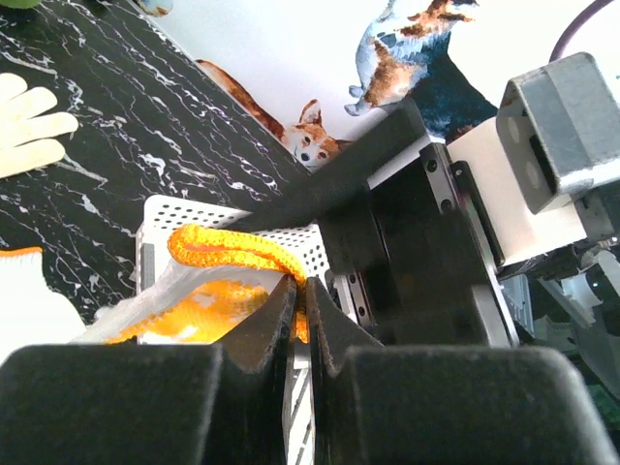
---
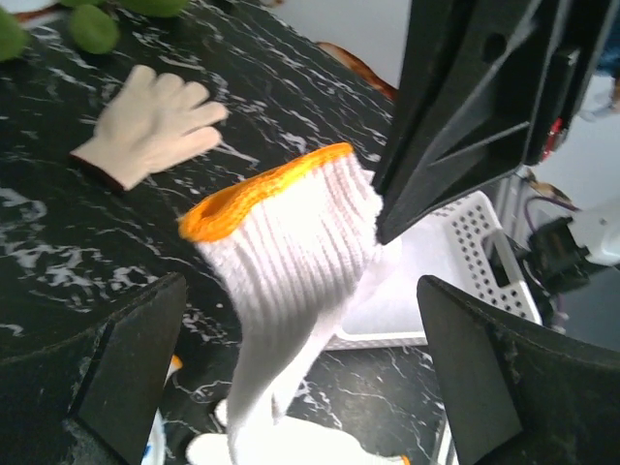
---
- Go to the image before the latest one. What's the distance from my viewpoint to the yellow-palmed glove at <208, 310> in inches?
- 6 inches or so.
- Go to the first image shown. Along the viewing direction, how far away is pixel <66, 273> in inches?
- Around 17 inches.
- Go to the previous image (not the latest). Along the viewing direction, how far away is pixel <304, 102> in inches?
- Roughly 31 inches.
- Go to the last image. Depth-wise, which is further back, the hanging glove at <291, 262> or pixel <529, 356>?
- The hanging glove at <291, 262> is the more distant one.
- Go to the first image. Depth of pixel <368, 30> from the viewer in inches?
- Estimated at 26 inches.
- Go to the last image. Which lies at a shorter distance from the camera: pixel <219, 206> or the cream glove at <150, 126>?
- It looks like pixel <219, 206> is nearer.
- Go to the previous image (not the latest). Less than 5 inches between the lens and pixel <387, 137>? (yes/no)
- no
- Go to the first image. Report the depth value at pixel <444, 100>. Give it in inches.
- It's roughly 27 inches from the lens.
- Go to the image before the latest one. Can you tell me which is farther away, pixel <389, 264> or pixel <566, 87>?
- That would be pixel <389, 264>.
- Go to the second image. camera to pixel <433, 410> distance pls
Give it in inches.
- Looks like 18 inches.
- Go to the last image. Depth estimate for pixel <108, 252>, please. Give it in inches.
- It's about 15 inches away.
